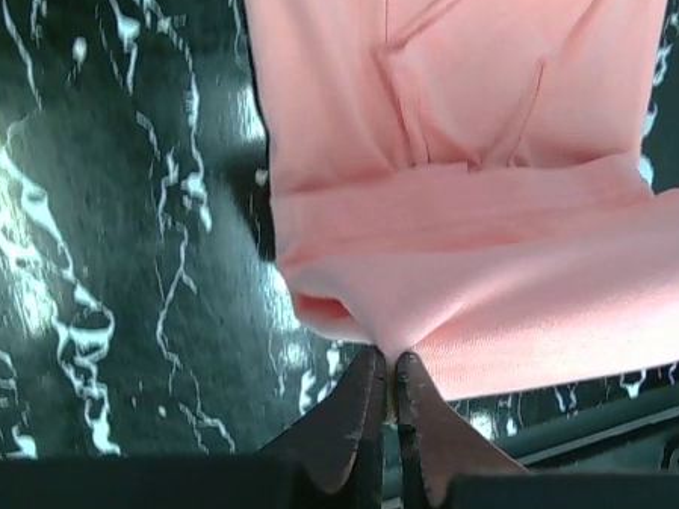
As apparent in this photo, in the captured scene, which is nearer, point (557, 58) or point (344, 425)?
point (344, 425)

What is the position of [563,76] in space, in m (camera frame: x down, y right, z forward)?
(-0.095, 0.119, 0.308)

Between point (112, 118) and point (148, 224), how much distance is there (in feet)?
0.160

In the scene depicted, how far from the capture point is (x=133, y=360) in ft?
0.991

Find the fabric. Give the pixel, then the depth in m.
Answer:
(474, 145), 0.299 m

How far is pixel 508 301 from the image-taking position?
0.535 ft

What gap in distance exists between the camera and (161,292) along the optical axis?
0.296 metres

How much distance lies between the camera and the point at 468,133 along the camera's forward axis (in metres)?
0.296

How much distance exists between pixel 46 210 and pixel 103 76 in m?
0.064

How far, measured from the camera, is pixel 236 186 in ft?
0.953

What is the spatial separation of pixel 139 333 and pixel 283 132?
12.1 cm

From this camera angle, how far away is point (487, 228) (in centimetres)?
28.0

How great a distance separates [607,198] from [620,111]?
0.060 metres

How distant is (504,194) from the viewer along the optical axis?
0.948ft

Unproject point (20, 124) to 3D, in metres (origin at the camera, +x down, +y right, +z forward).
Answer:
(-0.053, -0.131, 0.259)

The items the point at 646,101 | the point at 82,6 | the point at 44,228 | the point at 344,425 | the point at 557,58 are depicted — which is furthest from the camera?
the point at 646,101

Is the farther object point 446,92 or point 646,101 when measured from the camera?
point 646,101

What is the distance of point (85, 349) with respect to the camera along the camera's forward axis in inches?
11.58
